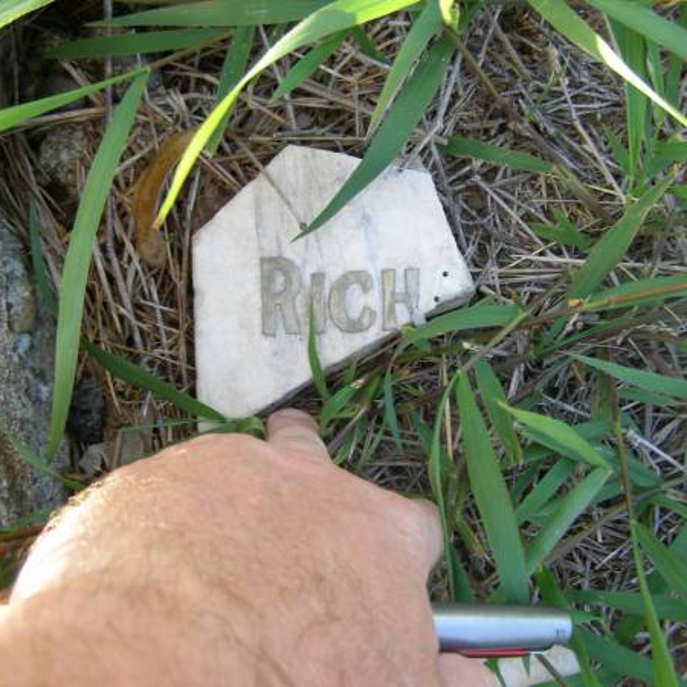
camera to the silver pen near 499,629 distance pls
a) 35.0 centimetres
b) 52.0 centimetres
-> b
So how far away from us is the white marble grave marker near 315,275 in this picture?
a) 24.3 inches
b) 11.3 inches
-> a
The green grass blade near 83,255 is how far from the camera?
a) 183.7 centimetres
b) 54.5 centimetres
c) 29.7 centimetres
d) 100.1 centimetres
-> b
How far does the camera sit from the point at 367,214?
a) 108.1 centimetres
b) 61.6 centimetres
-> b
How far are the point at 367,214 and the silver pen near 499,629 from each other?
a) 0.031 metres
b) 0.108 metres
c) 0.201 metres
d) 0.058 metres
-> c
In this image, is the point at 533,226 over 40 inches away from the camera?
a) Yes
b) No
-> b
